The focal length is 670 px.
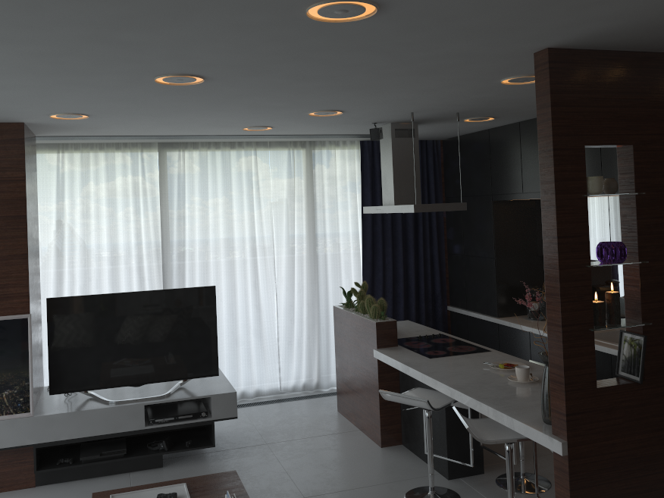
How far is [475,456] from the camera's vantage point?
471 centimetres

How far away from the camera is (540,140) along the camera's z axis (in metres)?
3.12

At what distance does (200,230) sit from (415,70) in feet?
12.0

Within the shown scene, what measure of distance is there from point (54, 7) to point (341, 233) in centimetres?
504

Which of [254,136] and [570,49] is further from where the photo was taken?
[254,136]

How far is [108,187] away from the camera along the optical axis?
20.4ft

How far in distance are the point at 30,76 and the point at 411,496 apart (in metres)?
3.33

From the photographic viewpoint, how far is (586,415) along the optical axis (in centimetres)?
315

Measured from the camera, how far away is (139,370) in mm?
5111

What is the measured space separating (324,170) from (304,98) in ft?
9.25

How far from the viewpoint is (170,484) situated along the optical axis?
3.87m

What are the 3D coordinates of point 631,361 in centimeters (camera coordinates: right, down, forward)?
(143, 54, 328)

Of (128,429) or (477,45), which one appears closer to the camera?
(477,45)

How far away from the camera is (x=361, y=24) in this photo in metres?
2.50

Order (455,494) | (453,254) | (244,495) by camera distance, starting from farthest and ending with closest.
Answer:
1. (453,254)
2. (455,494)
3. (244,495)

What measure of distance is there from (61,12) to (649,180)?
269 centimetres

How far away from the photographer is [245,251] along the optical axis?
6.68m

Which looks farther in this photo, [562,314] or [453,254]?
[453,254]

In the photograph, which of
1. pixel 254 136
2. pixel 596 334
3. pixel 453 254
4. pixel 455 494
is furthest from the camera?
pixel 453 254

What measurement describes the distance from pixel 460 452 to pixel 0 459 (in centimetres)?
315

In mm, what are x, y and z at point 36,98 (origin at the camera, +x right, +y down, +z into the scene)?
(-1685, -857, 3728)

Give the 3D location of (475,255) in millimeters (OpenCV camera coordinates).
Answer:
(1426, 56, 6705)

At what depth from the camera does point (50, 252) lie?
6.15 meters
